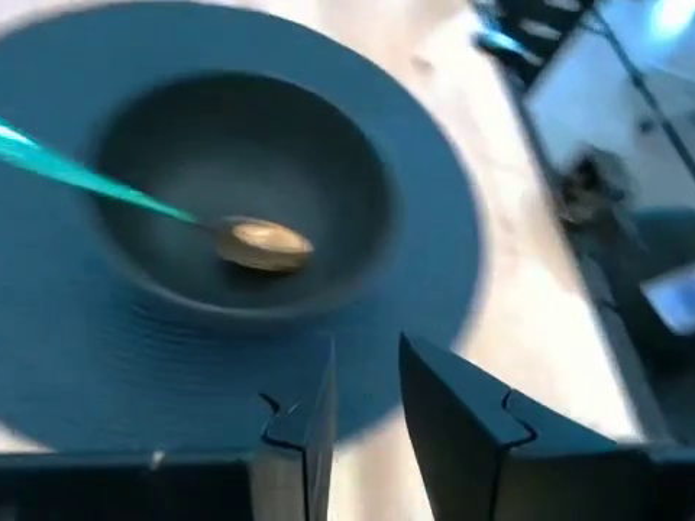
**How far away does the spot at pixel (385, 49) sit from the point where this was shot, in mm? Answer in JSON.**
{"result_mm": 450}

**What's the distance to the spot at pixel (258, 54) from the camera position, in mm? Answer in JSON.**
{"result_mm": 388}

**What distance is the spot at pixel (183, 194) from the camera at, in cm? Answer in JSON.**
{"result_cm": 26.7}

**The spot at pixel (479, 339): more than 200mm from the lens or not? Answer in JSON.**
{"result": true}

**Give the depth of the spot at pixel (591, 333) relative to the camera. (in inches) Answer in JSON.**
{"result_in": 12.9}

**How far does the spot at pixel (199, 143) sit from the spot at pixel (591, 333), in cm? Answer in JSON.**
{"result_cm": 28.4}

